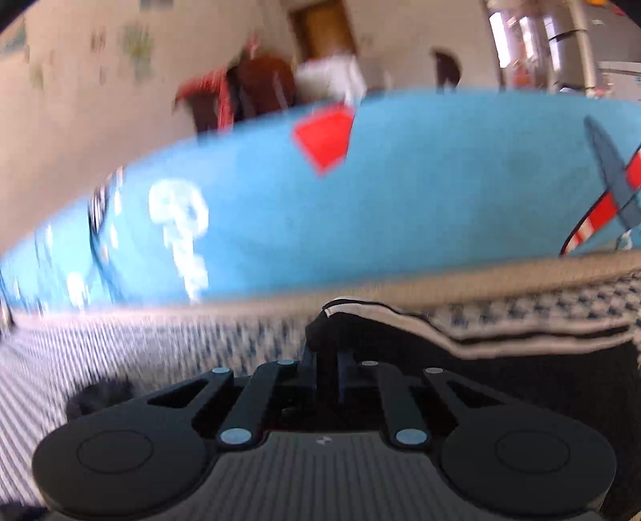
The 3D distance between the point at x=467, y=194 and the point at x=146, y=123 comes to 1.746 meters.
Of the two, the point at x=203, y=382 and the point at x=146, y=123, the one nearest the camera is the point at x=203, y=382.
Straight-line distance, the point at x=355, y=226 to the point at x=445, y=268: 0.089 meters.
